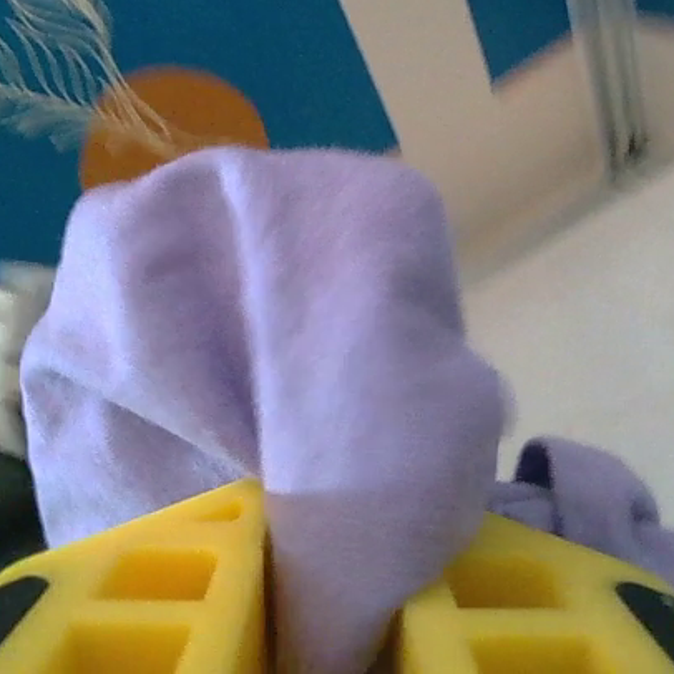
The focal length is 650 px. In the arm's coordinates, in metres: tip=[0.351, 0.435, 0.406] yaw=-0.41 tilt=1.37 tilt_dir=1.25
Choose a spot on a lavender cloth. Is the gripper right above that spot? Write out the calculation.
Lavender cloth: pixel (251, 317)
Where the gripper would land: (329, 508)
Gap right in the picture ~ 0.001 m
Gap up in the picture ~ 0.009 m
Picture right, in the arm's axes = (cos(yaw), sin(yaw)) = (cos(-0.41), sin(-0.41)) = (0.917, -0.399)
Picture up, in the arm's axes = (-sin(yaw), cos(yaw)) = (0.399, 0.917)
Move = gap right * picture right + gap up * picture up = 0.001 * (0.917, -0.399) + 0.009 * (0.399, 0.917) = (0.005, 0.008) m
Target = tip + move = (0.351, 0.435) + (0.005, 0.008) = (0.356, 0.443) m
Length of the move = sqrt(0.005**2 + 0.008**2) = 0.009 m
Lined up (within 0.02 m)? 0.009 < 0.02, so yes
